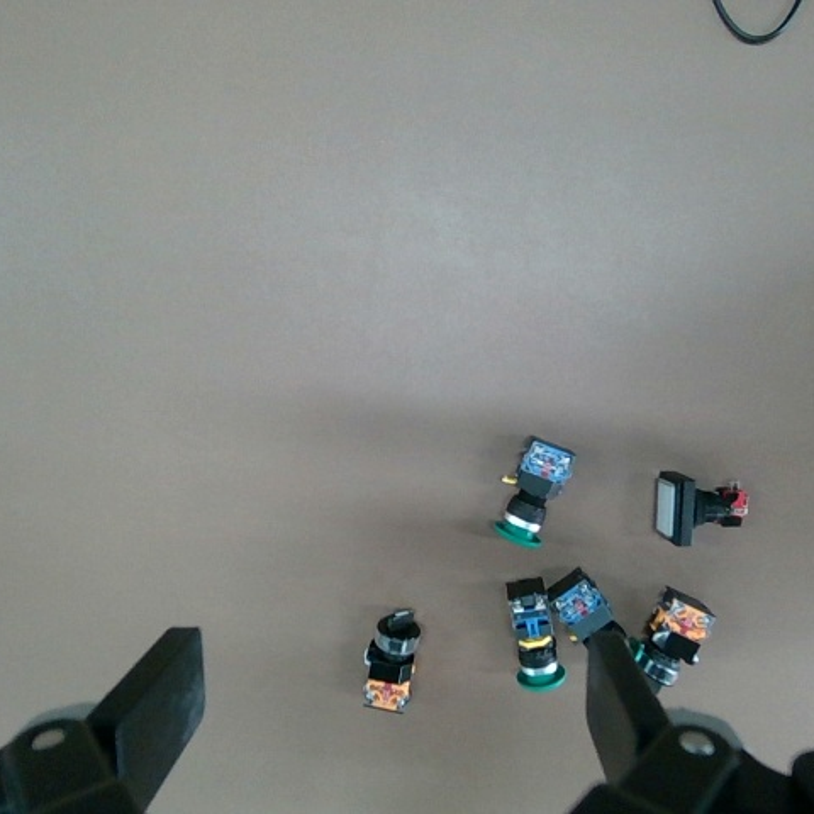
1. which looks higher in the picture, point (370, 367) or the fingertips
point (370, 367)
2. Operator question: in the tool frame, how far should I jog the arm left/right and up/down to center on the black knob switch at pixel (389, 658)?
left by 2.9 cm; down by 17.2 cm
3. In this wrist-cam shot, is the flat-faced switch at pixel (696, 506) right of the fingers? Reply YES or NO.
YES
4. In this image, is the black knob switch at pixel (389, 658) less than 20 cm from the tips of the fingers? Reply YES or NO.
NO
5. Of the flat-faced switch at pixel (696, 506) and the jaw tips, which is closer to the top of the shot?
the flat-faced switch at pixel (696, 506)
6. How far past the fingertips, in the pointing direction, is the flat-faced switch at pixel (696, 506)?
~31.7 cm
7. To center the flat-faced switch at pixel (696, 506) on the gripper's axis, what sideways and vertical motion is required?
right by 20.0 cm; down by 4.9 cm
